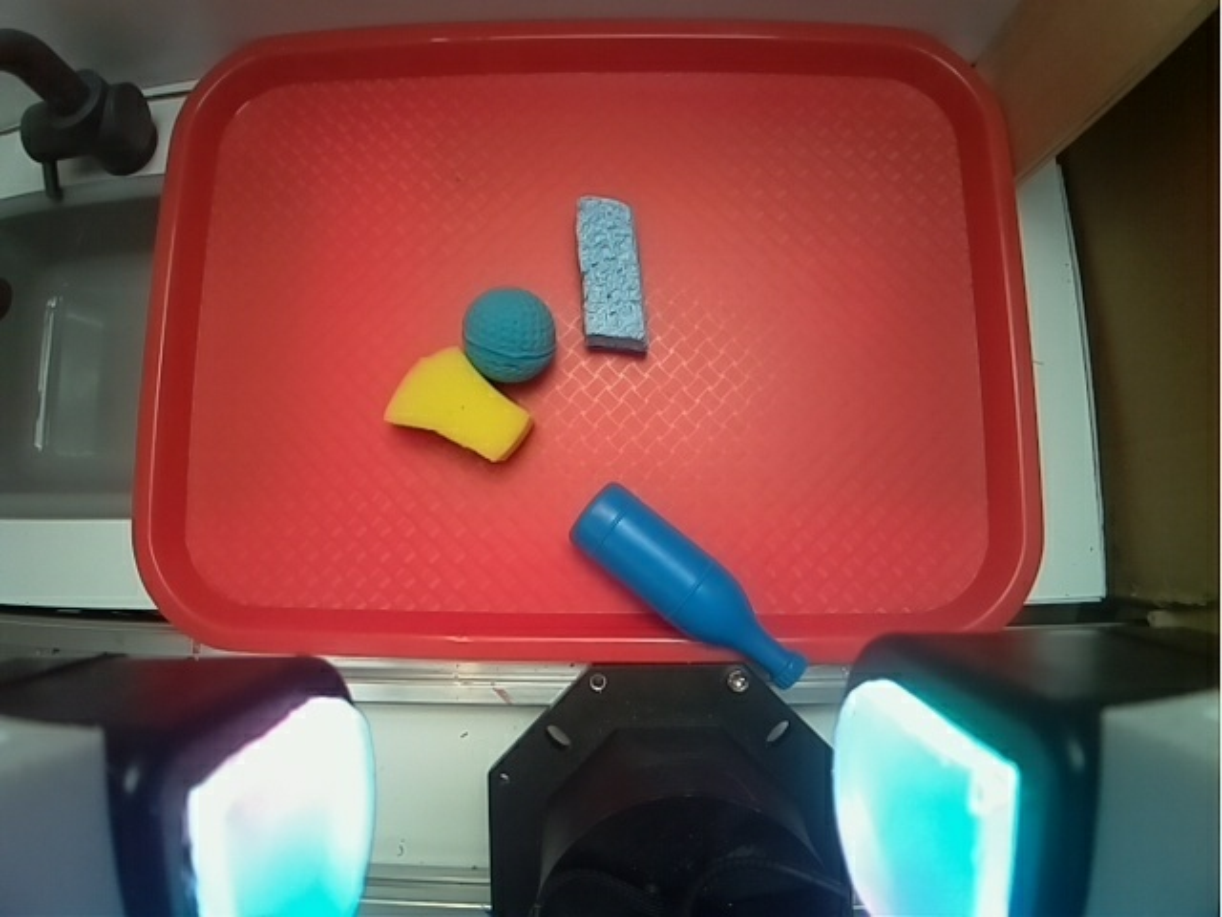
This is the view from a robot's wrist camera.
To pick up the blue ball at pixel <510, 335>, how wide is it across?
About 0.039 m.
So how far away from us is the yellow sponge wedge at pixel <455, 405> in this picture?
About 0.271 m.
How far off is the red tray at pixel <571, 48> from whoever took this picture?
About 0.309 m.
